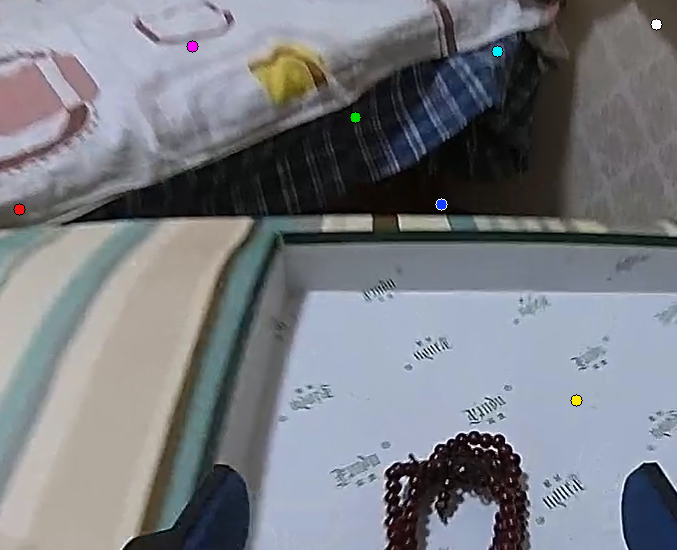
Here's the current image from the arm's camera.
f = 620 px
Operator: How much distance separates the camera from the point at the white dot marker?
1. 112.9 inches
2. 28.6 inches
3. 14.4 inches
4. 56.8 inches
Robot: 2
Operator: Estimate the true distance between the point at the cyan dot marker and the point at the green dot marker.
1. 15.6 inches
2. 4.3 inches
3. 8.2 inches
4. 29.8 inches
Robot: 3
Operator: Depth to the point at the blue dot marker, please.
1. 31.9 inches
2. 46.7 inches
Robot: 2
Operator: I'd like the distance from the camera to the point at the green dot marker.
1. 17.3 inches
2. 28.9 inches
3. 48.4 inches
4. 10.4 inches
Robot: 2
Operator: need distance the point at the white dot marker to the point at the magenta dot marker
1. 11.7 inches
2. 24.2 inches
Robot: 2
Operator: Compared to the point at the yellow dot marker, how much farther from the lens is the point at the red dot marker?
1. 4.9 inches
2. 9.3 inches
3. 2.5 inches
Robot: 2
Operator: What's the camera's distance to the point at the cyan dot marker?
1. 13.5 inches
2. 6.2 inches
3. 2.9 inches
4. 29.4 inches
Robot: 4
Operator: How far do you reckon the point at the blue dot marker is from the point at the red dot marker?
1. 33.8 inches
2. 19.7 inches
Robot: 1
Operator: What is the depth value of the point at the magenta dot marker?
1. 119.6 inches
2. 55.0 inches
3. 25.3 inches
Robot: 3
